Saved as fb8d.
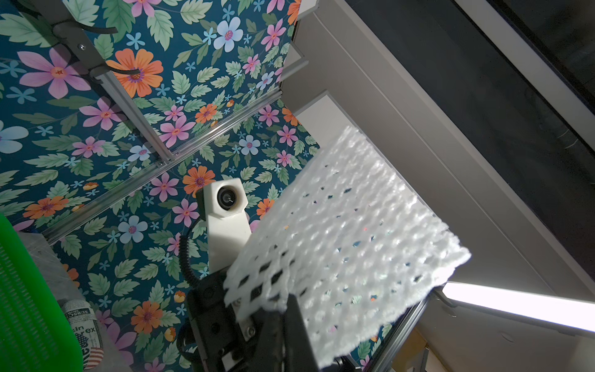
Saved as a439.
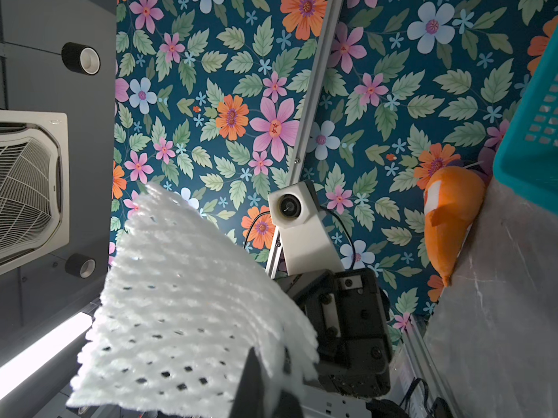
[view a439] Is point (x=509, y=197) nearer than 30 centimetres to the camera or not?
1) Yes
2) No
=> 2
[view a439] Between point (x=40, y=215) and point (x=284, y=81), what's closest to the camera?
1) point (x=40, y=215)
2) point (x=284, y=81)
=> 2
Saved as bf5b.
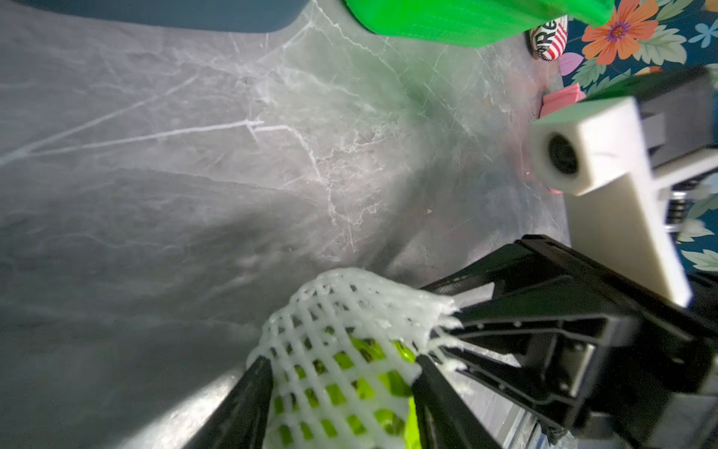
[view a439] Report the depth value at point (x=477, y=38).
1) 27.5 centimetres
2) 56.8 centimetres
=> 2
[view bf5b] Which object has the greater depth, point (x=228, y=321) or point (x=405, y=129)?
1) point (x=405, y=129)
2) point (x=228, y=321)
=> 1
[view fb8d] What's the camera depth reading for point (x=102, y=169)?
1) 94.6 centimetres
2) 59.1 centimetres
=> 2
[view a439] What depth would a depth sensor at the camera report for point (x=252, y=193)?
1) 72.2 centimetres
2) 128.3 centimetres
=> 1
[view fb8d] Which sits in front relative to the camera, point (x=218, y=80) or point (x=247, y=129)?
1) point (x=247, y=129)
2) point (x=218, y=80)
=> 2
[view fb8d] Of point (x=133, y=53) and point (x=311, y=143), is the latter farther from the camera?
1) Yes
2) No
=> 1
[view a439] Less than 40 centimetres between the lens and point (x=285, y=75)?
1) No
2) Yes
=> 1
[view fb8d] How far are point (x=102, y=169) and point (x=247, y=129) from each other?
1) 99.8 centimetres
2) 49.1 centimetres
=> 2
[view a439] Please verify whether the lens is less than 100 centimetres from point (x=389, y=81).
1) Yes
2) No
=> 1
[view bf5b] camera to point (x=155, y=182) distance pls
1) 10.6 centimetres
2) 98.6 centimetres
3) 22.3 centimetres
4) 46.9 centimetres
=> 1
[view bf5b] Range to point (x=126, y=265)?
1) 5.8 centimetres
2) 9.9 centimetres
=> 2
